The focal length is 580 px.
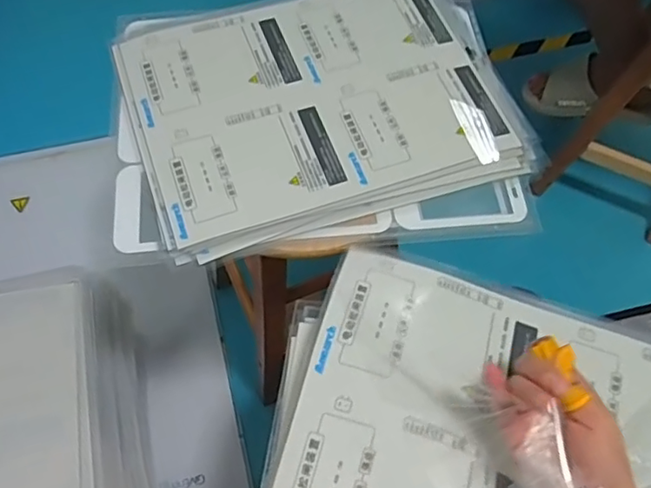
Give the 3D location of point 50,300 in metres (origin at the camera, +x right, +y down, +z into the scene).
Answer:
(-0.402, 0.082, 0.838)

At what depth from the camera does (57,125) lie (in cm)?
168.2

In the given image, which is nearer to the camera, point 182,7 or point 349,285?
point 349,285

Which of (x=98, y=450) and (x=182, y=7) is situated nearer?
(x=98, y=450)

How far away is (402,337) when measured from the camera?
0.48m

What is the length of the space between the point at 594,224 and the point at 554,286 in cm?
23.9

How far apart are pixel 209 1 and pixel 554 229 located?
46.49 inches

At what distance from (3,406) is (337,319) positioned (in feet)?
1.83

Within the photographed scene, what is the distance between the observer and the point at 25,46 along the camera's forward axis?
158.1 centimetres

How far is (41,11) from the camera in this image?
1.58 meters

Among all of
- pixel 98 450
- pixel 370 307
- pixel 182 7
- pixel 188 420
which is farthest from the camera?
pixel 182 7

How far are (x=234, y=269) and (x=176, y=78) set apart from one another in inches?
15.76

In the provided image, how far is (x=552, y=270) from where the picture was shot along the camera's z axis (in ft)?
5.11

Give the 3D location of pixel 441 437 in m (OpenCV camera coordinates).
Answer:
(0.087, 0.144, 0.434)

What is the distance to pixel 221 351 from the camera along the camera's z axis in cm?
116.2

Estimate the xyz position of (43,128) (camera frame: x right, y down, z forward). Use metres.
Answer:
(-0.818, -0.333, 1.661)

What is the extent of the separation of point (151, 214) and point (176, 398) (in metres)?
0.66

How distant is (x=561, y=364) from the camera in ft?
1.28

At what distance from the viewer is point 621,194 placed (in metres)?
1.31

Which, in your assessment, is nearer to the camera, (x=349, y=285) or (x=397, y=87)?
(x=349, y=285)

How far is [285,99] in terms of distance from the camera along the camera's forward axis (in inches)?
24.61

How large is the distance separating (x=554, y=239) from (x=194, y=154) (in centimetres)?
116.4

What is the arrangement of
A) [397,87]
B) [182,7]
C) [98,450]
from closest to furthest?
1. [397,87]
2. [98,450]
3. [182,7]
